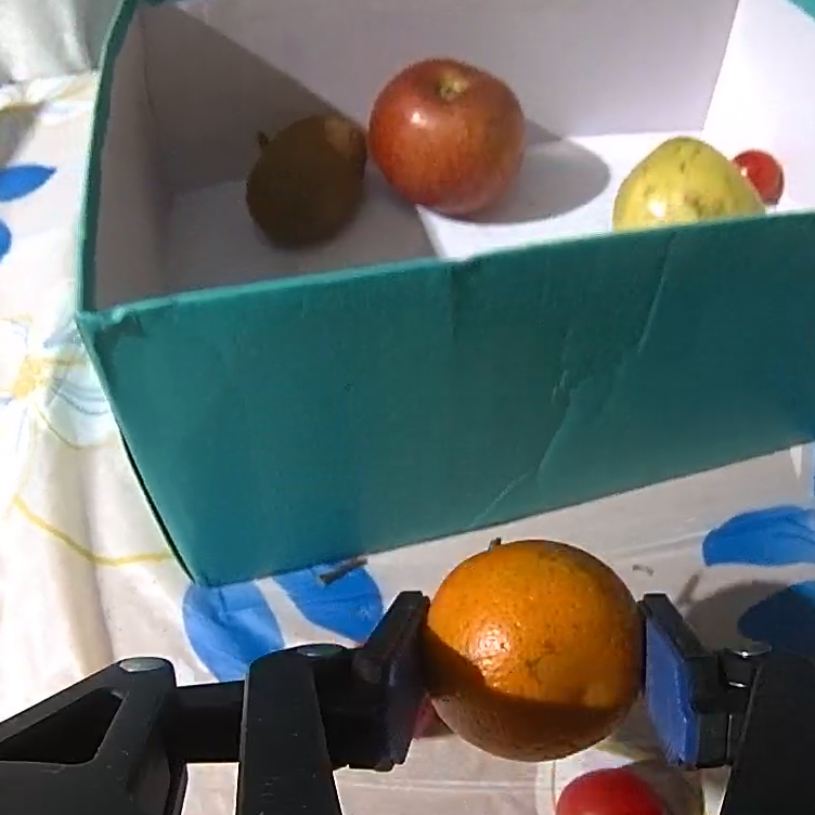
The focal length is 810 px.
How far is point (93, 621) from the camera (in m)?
0.209
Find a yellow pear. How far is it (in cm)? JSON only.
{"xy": [685, 185], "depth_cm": 27.9}
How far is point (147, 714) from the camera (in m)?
0.079
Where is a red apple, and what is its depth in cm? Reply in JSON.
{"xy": [449, 137], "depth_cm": 30.0}
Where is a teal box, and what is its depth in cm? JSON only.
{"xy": [528, 375], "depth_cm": 19.4}
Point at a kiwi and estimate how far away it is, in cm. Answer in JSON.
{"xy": [306, 180], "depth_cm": 30.3}
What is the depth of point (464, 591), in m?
0.130
